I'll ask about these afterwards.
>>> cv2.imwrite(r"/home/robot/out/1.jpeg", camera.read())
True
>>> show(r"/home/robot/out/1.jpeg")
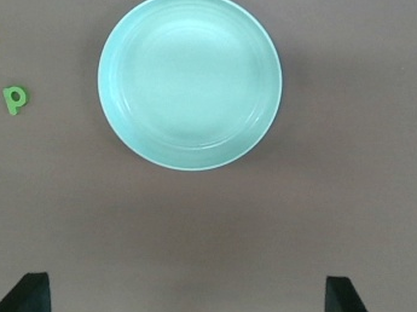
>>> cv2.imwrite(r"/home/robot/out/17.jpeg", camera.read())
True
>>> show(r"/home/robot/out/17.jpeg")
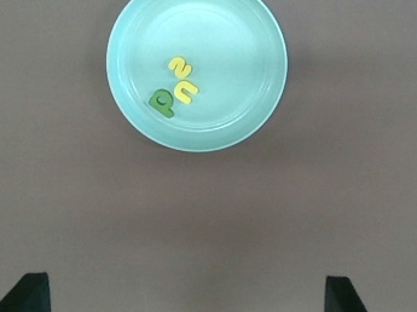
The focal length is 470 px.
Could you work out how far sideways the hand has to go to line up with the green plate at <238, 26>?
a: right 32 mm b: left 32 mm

a: right 32 mm

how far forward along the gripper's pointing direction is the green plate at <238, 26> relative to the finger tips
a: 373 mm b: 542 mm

a: 373 mm

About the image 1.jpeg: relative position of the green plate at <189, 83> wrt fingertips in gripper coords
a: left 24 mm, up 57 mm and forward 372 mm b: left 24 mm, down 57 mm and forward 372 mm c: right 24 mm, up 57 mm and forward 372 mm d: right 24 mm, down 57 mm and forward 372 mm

a: left 24 mm, up 57 mm and forward 372 mm

